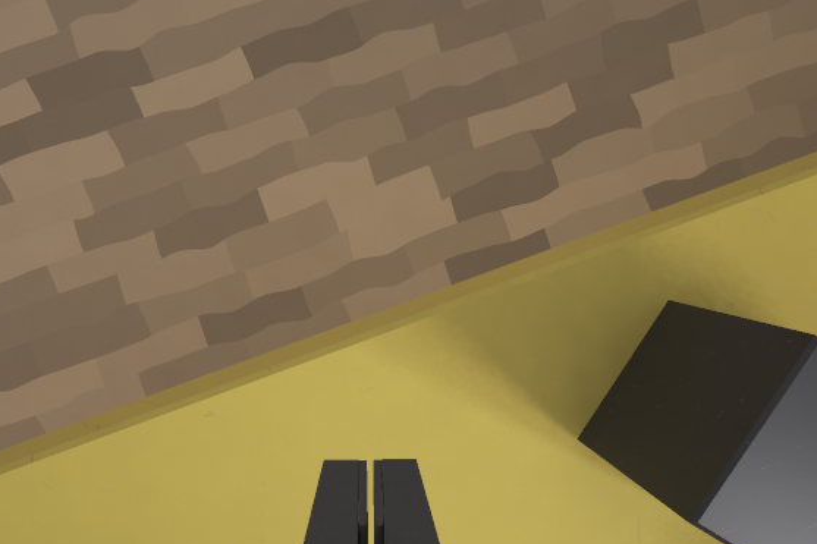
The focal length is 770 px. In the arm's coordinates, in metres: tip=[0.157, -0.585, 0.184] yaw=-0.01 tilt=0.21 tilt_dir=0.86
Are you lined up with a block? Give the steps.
Block: at (800, 468)
Spot straight below the gripper: (319, 366)
Offset right in the picture ≈ 0.112 m
Offset up in the picture ≈ -0.016 m
Picture right, in the arm's axes = (cos(yaw), sin(yaw)) = (cos(-0.01), sin(-0.01)) = (1.000, -0.010)
Picture up, in the arm's axes = (-sin(yaw), cos(yaw)) = (0.010, 1.000)
Move = offset right · picture right + offset up · picture up = 0.112 · (1.000, -0.010) + (-0.016) · (0.010, 1.000) = (0.112, -0.017) m
New position = tip + move = (0.157, -0.585) + (0.112, -0.017) = (0.269, -0.602) m
Length of the move = √(0.112² + (-0.017)²) = 0.113 m
Lined up (within 0.02 m)? 0.113 ≥ 0.02, so no
